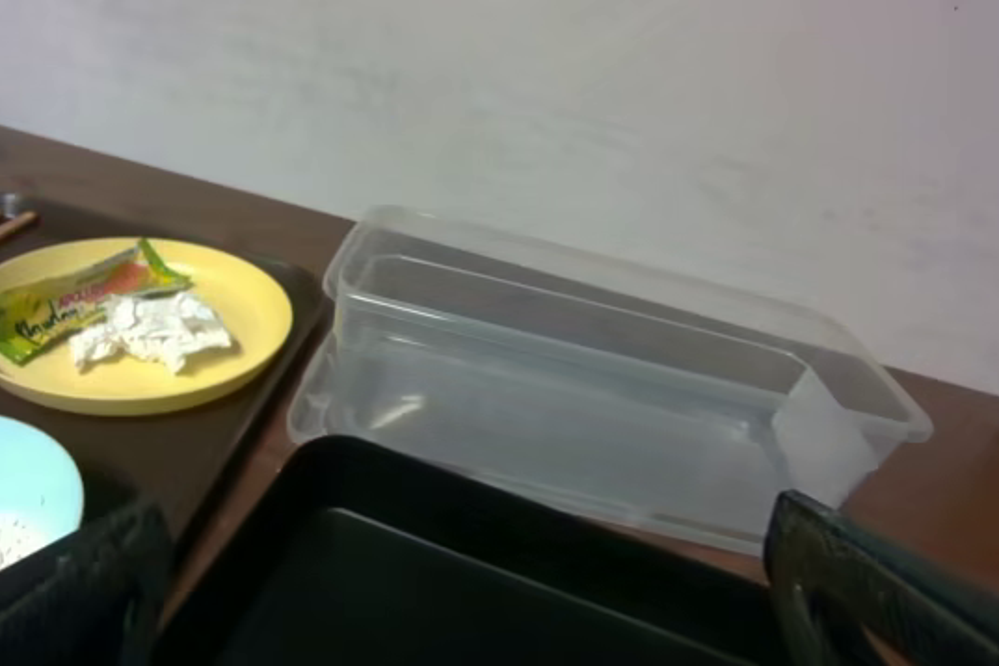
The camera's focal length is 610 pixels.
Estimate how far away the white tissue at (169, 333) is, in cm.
33.6
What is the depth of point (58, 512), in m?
0.24
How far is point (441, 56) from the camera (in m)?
0.53
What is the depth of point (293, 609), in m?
0.25
